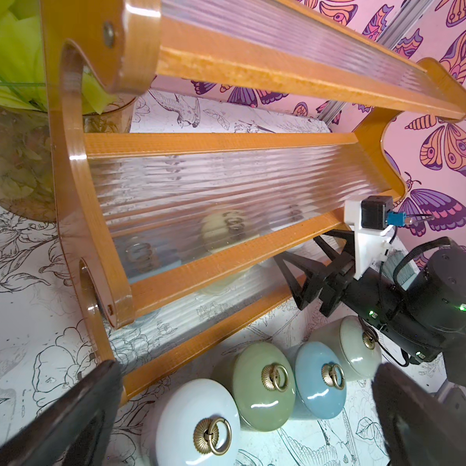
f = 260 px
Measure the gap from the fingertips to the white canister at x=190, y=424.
roughly 6.5 inches
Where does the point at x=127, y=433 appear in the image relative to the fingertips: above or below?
below
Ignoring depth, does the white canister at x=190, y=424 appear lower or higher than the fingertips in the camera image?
lower
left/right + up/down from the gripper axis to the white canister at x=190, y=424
left 1.9 inches, then down 5.7 inches
